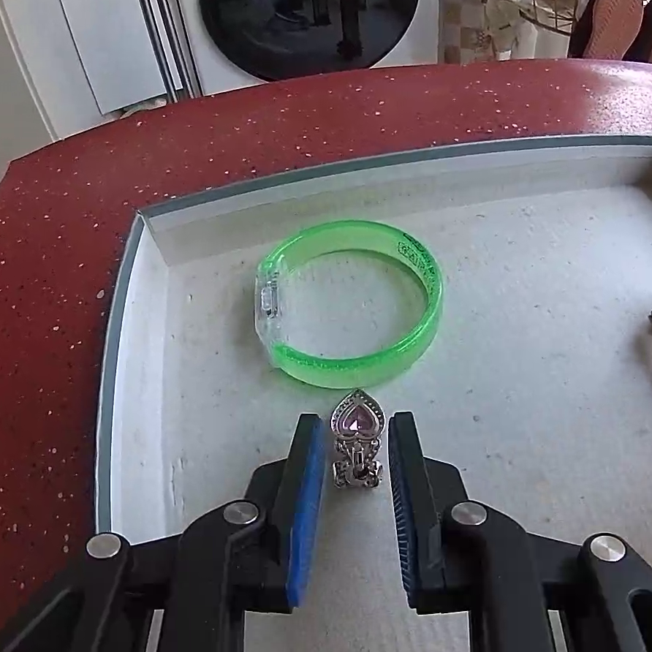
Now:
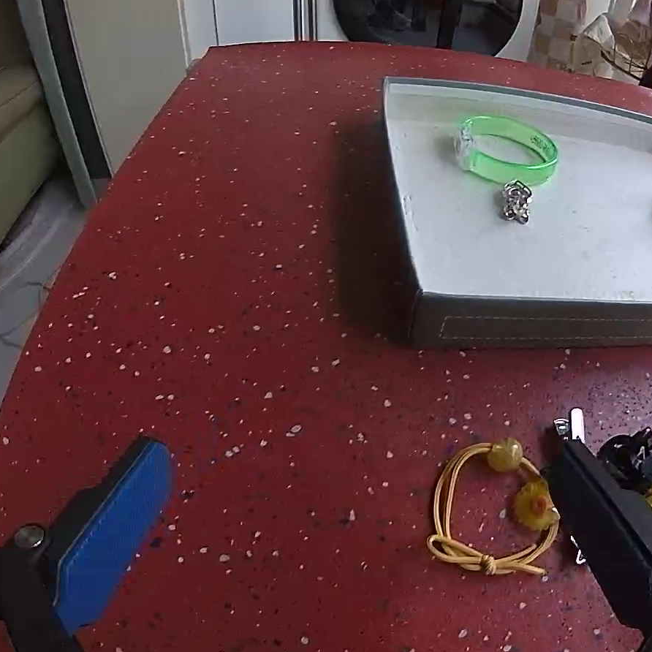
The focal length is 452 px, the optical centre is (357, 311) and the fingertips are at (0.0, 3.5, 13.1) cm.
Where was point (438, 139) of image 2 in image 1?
[240, 293]
